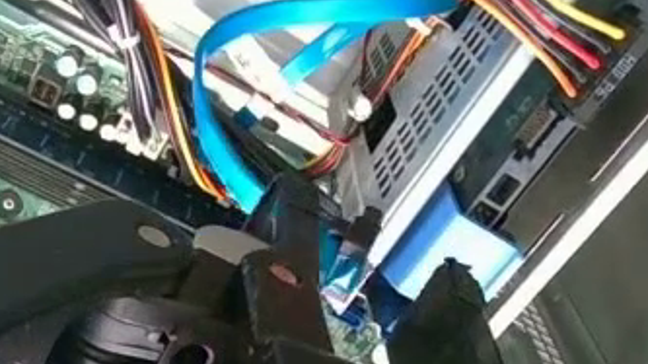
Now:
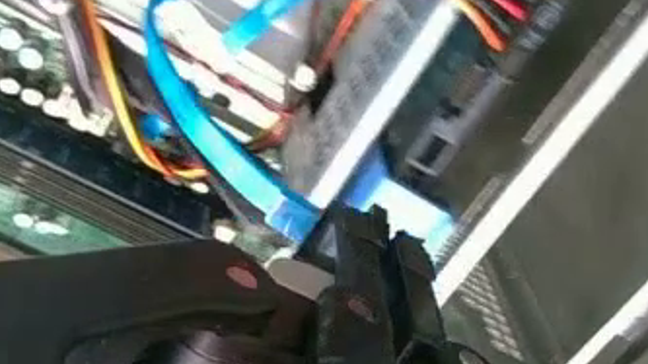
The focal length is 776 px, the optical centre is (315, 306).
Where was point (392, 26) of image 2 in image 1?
[459, 67]
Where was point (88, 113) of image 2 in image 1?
[145, 139]
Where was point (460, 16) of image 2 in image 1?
[534, 63]
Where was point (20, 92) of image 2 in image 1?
[76, 117]
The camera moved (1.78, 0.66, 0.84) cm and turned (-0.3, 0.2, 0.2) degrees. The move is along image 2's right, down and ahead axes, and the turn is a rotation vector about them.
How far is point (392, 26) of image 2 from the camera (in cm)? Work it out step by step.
In image 1: (459, 67)
Lens distortion: small
Without the rotation = (459, 67) rotated by (0.3, -0.2, -0.2) degrees = (456, 62)
Parallax in x = 456 − 392 = 64 px
Pixels from centre = 456 − 315 = 141 px
Depth = (focal length × move right − pixels from centre × move ahead) ÷ parallax = (776 × 1.78 − 141 × 0.84) ÷ 64 = (1381.28 − 118.44) ÷ 64 = 1262.84 ÷ 64 = 19.7 cm
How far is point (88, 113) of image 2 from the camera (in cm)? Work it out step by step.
In image 1: (145, 139)
Lens distortion: small
Without the rotation = (145, 139) rotated by (0.3, -0.2, -0.2) degrees = (141, 135)
Parallax in x = 141 − 88 = 53 px
Pixels from centre = 141 − 315 = -174 px
Depth = (focal length × move right − pixels from centre × move ahead) ÷ parallax = (776 × 1.78 − (-174) × 0.84) ÷ 53 = (1381.28 − (-146.16)) ÷ 53 = 1527.44 ÷ 53 = 28.8 cm
